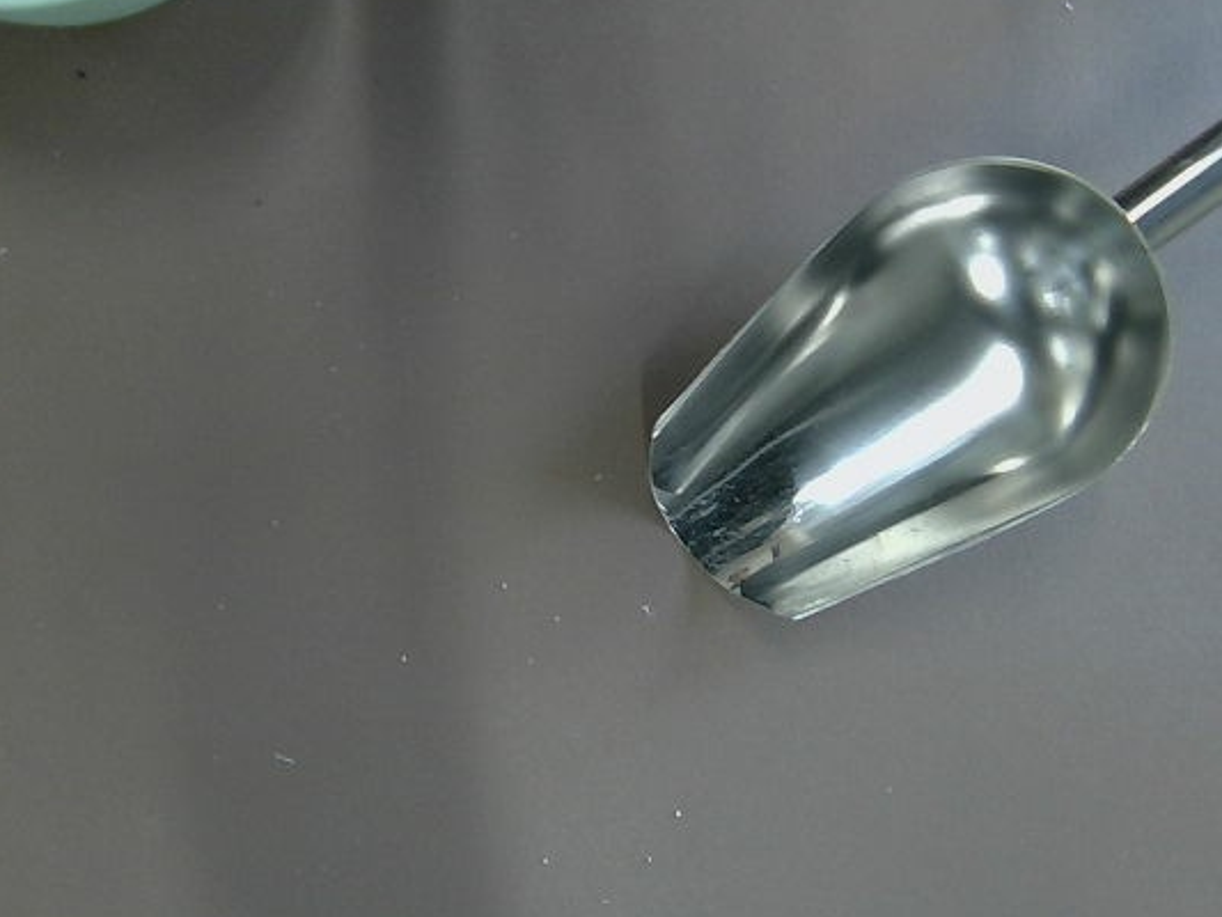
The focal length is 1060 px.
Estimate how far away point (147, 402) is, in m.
0.320
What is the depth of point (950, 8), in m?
0.324
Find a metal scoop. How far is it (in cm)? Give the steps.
Pixel: (920, 388)
Endpoints: (940, 169), (1095, 479)
Apparent size = sqrt((1095 - 940)**2 + (479 - 169)**2) = 347 px
Physical size ~ 9.6 cm
Depth = focal length * physical size / apparent size = 1060 * 9.6 / 347 = 29.3 cm
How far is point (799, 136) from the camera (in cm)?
32.4
